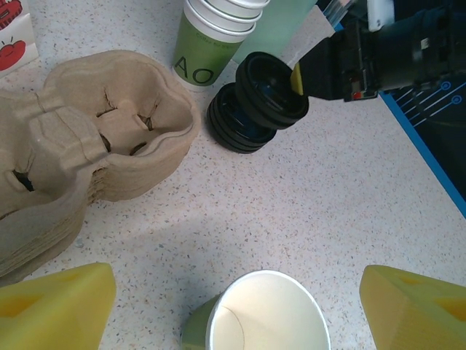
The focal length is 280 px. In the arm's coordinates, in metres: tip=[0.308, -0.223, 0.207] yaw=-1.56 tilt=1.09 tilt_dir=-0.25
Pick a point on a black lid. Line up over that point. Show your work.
Black lid: pixel (266, 95)
Where the gripper would land: (137, 321)
Offset right in the image ≈ 0.074 m
Offset up in the image ≈ 0.204 m
Image right, in the arm's axes = (cos(yaw), sin(yaw)) = (cos(-1.56), sin(-1.56)) = (0.011, -1.000)
Image up, in the arm's axes = (-sin(yaw), cos(yaw)) = (1.000, 0.011)
Move = offset right × image right + offset up × image up = 0.074 × (0.011, -1.000) + 0.204 × (1.000, 0.011) = (0.205, -0.072) m
New position = tip + move = (0.308, -0.223) + (0.205, -0.072) = (0.513, -0.295) m
Distance to move = √(0.205² + (-0.072)²) = 0.217 m
Lined up before moving (within 0.02 m)? 0.217 ≥ 0.02, so no
